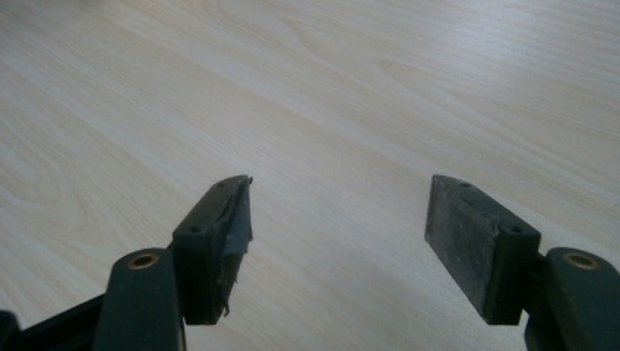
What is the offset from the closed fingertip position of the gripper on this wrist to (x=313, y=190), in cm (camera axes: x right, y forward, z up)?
(-0.6, 6.8, 0.0)

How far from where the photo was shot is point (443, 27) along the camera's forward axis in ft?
0.740

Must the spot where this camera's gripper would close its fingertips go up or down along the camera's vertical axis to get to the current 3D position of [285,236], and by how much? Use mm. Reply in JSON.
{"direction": "down", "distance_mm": 24}

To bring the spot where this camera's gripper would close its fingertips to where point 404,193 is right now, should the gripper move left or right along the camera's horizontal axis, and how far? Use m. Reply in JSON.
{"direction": "right", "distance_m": 0.043}

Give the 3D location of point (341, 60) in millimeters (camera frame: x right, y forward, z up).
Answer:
(23, 221, 81)

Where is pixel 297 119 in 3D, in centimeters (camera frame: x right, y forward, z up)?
(-0.7, 20.3, 3.7)

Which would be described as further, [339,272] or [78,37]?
[78,37]

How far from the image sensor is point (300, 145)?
19.4 cm

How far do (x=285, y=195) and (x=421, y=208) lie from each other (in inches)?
2.93

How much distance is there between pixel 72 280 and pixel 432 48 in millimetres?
261

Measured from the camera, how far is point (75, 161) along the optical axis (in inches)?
8.07

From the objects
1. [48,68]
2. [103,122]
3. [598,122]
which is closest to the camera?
[598,122]

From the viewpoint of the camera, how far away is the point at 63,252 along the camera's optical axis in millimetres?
177

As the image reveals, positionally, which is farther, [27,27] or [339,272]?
[27,27]

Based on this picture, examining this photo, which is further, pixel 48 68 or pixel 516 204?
pixel 48 68

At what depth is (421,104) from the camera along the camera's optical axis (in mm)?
199

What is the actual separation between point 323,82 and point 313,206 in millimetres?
89

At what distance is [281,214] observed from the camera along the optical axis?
0.576 feet

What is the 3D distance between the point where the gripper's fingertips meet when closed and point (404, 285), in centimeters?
7.1

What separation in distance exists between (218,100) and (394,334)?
17.5 centimetres

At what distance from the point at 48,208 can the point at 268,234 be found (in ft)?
0.453

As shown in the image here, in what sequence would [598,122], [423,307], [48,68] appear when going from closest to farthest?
[423,307]
[598,122]
[48,68]

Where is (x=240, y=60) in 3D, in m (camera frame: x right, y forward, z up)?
(-0.050, 0.231, 0.084)

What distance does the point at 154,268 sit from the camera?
0.062 m

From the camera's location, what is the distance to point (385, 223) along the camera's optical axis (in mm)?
168

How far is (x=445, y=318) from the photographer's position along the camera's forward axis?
0.477ft

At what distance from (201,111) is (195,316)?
0.169m
